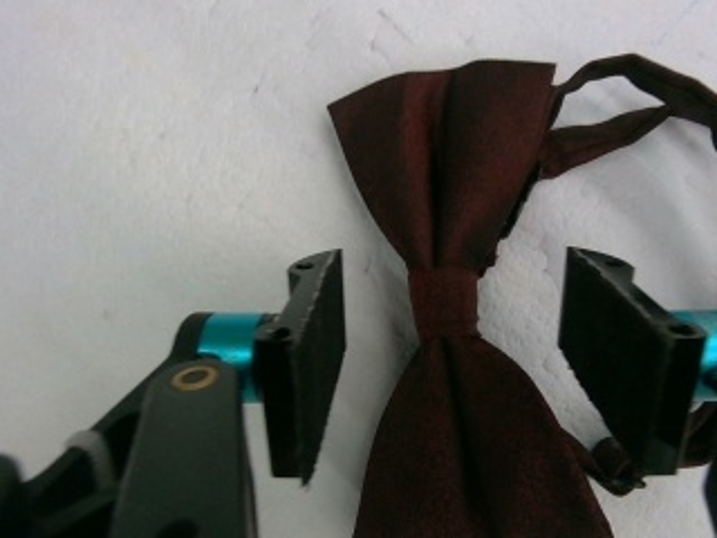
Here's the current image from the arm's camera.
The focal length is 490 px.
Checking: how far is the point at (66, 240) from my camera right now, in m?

~0.134 m

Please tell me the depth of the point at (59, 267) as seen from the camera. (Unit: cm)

~13.2 cm

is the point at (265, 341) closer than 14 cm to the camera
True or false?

True

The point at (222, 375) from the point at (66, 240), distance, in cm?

~8.9 cm

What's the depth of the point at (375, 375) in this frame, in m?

~0.126 m

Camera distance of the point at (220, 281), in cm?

~13.1 cm

